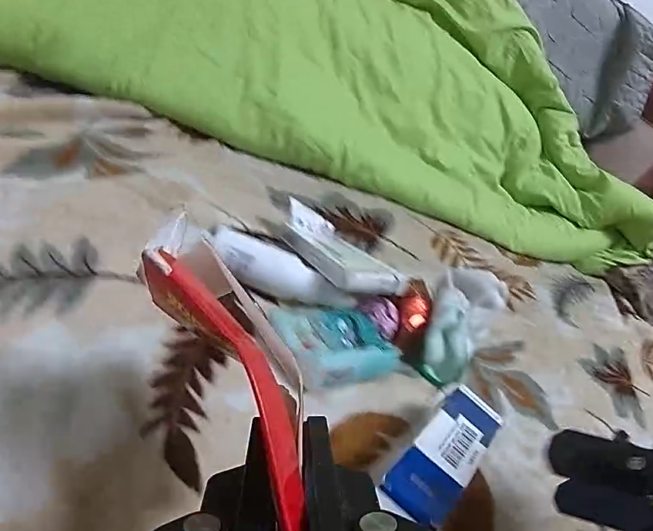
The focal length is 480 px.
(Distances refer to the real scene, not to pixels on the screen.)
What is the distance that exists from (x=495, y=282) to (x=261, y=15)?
0.408m

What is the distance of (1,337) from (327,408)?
0.178m

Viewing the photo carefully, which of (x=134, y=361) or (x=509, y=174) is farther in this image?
(x=509, y=174)

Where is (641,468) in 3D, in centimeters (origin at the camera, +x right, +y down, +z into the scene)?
(11.8, 7.0, 13.4)

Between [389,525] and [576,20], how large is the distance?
110.4 centimetres

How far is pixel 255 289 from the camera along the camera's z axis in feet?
1.020

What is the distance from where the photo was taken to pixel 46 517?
132 mm

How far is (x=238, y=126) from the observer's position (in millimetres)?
496

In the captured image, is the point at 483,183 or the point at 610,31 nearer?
the point at 483,183

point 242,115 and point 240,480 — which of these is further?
point 242,115

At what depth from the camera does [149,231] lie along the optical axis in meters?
0.295

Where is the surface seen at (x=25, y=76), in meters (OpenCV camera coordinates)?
(-0.321, -0.215, 0.411)

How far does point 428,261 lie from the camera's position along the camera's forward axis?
483mm

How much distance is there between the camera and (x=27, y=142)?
32.7 centimetres

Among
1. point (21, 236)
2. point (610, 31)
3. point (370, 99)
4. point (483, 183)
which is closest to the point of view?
point (21, 236)

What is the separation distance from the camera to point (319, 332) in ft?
0.910

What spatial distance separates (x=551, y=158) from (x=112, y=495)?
2.697ft

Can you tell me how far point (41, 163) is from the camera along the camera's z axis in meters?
0.313

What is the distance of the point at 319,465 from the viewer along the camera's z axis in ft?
0.306

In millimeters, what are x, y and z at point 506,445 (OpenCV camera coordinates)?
(127, 122, 296)

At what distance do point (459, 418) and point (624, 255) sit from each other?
714mm

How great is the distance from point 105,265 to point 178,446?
0.122m

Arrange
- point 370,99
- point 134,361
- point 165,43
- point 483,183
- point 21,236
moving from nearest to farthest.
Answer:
point 134,361, point 21,236, point 165,43, point 370,99, point 483,183
